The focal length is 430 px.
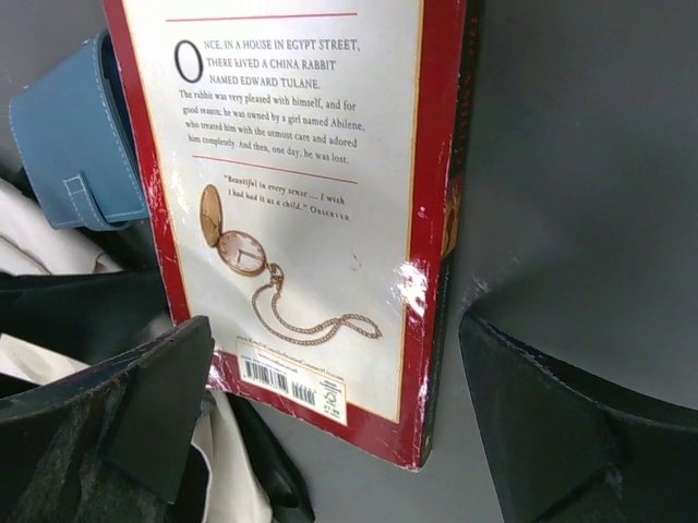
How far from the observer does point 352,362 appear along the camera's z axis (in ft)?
0.548

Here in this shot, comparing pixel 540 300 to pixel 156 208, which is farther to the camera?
pixel 156 208

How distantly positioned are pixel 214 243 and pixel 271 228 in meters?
0.035

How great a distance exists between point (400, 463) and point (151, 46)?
0.190 metres

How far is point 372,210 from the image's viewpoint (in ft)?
0.434

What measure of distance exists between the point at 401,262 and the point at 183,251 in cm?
10.7

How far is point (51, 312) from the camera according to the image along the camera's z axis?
0.710 feet

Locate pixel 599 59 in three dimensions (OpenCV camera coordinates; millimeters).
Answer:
(59, -48, 99)

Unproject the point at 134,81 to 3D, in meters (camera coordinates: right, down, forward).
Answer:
(-0.082, -0.071, 0.163)

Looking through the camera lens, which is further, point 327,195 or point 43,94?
point 43,94

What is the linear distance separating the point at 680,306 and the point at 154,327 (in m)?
0.245

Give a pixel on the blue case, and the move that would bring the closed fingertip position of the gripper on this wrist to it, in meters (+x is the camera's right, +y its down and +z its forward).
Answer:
(65, 153), offset (-0.132, -0.074, 0.054)

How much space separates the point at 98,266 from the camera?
263 millimetres

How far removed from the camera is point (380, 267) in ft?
0.459

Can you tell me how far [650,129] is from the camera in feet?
0.327

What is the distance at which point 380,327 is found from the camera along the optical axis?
0.152m

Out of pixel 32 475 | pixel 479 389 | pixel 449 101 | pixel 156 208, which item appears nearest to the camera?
pixel 32 475

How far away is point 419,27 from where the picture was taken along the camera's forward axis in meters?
0.103
